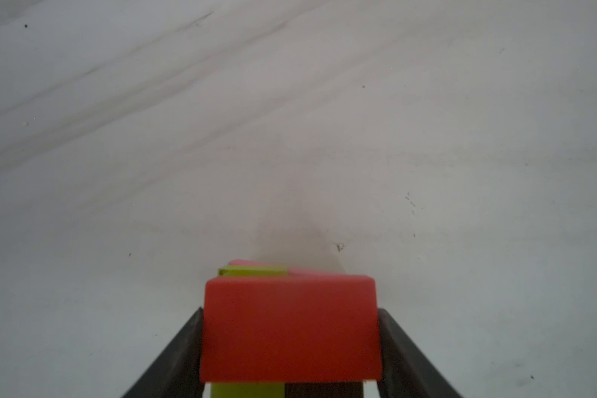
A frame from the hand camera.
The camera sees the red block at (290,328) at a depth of 8.7 centimetres.
